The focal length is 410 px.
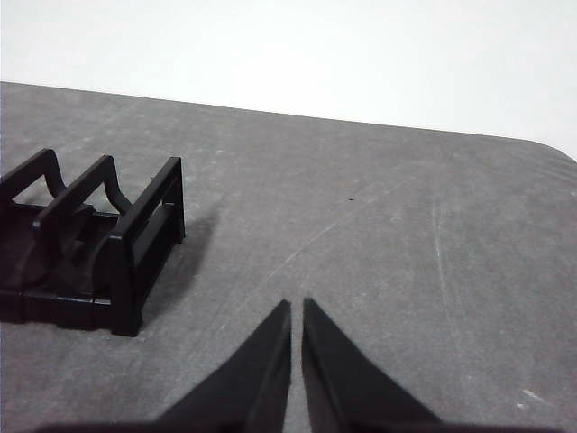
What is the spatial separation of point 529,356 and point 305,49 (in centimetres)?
54.6

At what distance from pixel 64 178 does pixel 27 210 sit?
0.367 feet

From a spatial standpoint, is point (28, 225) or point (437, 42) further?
point (437, 42)

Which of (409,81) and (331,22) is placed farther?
(409,81)

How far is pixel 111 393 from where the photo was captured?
0.232 meters

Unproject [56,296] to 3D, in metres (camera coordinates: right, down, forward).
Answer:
(-0.153, 0.052, 0.261)

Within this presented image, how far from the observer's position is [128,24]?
2.125 feet

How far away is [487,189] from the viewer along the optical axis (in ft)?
1.725

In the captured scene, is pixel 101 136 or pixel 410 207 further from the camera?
pixel 101 136

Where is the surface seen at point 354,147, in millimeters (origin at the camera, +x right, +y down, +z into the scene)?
(89, -102, 609)

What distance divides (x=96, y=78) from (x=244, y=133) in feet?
0.966

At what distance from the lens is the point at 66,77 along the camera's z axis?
0.691m

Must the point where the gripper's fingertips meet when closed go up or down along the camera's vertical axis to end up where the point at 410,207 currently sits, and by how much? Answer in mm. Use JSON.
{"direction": "up", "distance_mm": 39}

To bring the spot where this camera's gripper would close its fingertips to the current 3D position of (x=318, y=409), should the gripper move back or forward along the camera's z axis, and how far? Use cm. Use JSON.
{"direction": "back", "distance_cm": 2.9}

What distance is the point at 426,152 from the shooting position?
62.2 centimetres

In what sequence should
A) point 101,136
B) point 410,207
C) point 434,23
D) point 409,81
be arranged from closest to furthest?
1. point 410,207
2. point 101,136
3. point 434,23
4. point 409,81

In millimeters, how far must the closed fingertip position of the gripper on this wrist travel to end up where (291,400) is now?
142

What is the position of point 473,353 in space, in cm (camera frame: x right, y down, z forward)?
(12.5, 9.7, 28.7)

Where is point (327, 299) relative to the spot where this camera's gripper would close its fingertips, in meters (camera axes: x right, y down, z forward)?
(0.024, 0.036, 0.196)

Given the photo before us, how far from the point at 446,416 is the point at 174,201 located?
249 millimetres

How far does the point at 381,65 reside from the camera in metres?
0.671

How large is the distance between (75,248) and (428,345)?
274mm

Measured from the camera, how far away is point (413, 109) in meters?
0.706

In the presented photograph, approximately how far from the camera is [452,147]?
65.6 cm

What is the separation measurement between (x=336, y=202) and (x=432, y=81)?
0.358 meters

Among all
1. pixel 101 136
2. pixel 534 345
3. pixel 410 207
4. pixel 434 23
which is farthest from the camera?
pixel 434 23

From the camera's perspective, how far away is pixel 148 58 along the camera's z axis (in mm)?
673
